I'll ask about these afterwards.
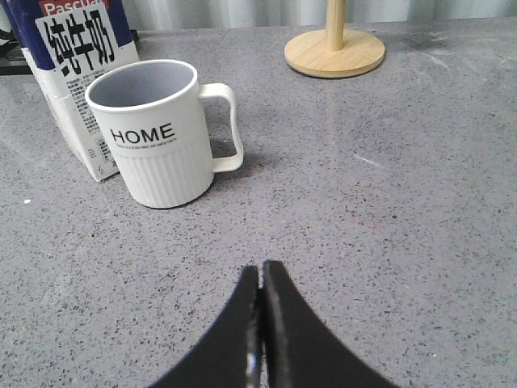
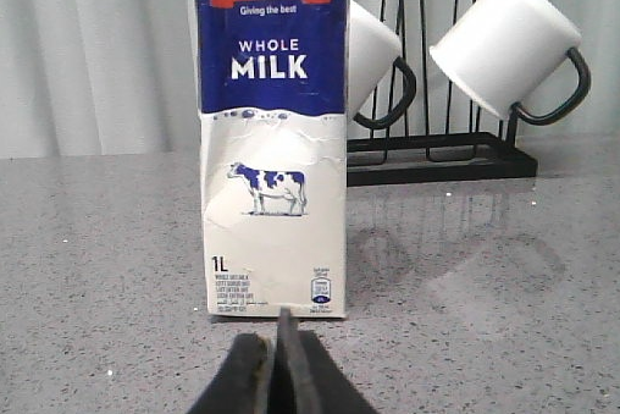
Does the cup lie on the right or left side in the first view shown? left
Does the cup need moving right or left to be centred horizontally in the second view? left
